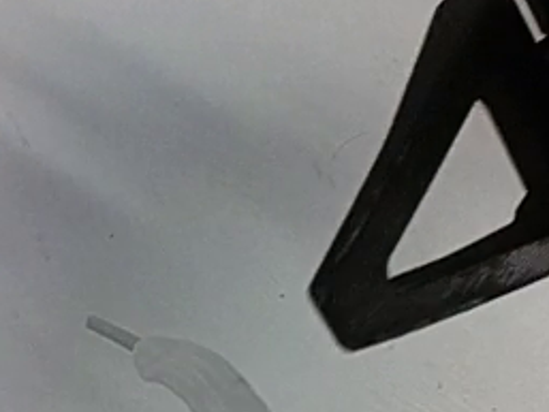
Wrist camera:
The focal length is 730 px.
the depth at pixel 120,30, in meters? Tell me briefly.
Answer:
From where the picture was taken, pixel 120,30 is about 0.407 m away.
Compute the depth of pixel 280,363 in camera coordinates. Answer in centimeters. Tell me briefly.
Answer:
Relative to the camera, pixel 280,363 sits at a depth of 33.0 cm.
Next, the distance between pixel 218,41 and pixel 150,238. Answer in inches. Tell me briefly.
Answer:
The distance separating pixel 218,41 and pixel 150,238 is roughly 5.5 in.
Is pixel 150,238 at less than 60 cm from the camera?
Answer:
yep
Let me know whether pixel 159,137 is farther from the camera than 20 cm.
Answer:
yep
